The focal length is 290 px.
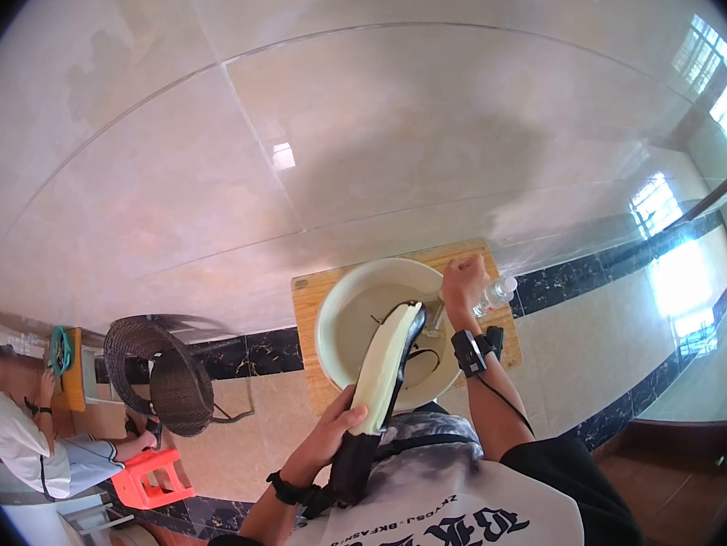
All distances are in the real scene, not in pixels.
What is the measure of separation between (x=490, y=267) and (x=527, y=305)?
3.130 feet

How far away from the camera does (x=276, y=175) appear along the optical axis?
398 millimetres

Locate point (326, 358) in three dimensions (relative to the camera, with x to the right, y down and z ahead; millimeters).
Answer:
(-86, 196, 635)

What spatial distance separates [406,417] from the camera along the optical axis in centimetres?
56.0

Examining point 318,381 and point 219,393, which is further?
point 219,393

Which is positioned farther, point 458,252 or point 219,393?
point 219,393

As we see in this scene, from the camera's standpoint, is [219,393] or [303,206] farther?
[219,393]

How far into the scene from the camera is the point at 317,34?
0.202m

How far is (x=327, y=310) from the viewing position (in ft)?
2.180

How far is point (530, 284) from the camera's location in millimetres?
1562

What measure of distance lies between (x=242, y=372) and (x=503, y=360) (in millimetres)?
1395

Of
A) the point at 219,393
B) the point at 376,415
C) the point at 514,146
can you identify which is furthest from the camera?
the point at 219,393

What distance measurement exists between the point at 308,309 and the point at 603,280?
6.897ft

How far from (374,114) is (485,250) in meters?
0.650

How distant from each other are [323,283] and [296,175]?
0.443 metres

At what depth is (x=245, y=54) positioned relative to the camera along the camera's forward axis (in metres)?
0.204

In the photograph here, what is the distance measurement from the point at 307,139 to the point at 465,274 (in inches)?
13.60

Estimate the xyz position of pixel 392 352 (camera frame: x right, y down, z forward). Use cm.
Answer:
(3.8, 10.8, 37.6)

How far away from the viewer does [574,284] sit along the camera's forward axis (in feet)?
5.110

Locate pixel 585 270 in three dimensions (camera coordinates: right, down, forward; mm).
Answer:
(1605, -12, 1606)

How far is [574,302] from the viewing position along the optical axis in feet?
4.997

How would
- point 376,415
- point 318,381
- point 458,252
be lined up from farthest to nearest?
1. point 458,252
2. point 318,381
3. point 376,415

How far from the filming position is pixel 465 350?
0.398m
